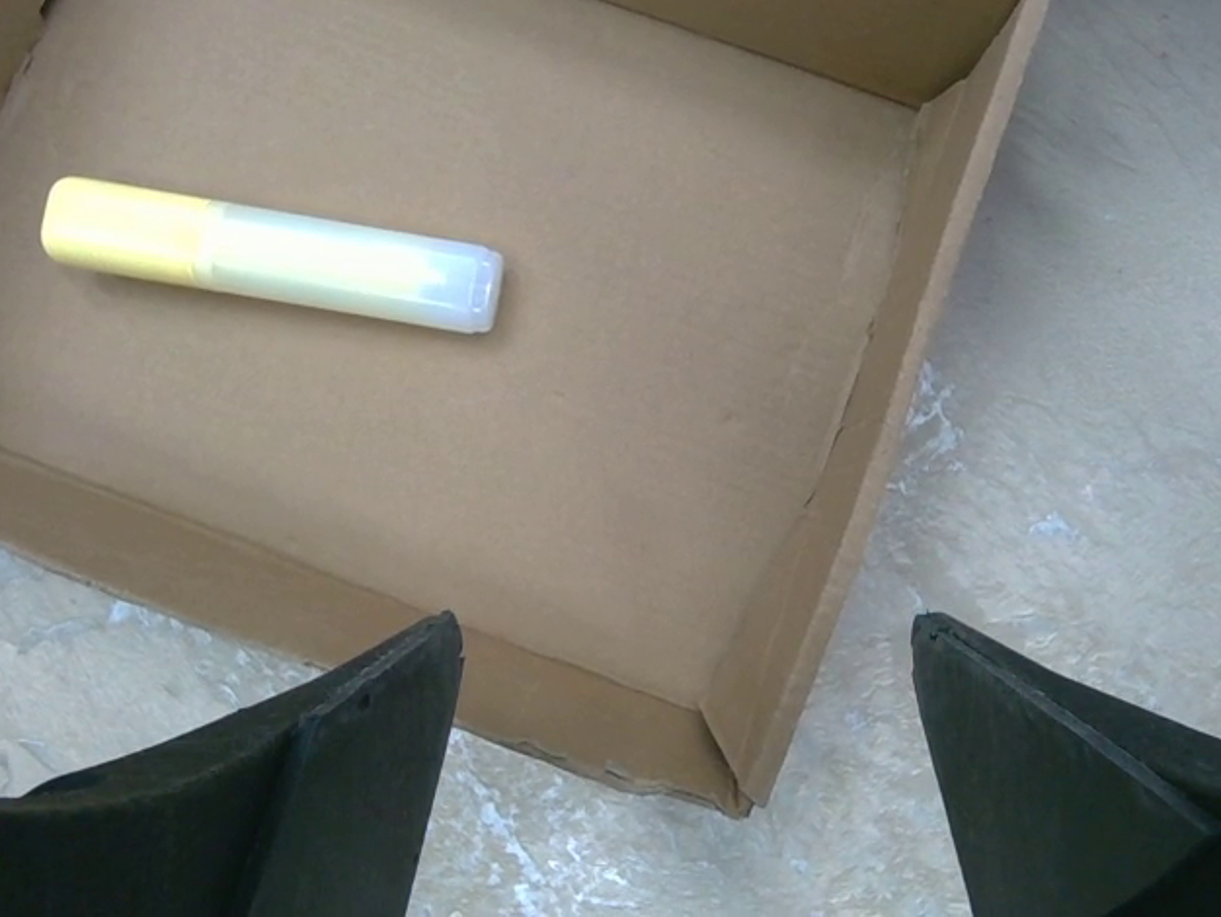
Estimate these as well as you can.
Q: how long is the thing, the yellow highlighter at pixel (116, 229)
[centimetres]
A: approximately 11.8 cm
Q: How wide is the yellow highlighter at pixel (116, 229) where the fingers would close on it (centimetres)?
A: approximately 2.2 cm
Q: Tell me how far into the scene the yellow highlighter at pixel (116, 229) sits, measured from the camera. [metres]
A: approximately 0.216 m
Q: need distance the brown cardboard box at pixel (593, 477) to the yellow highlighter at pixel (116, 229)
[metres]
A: approximately 0.138 m
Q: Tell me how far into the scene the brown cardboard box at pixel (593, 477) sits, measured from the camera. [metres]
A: approximately 0.231 m
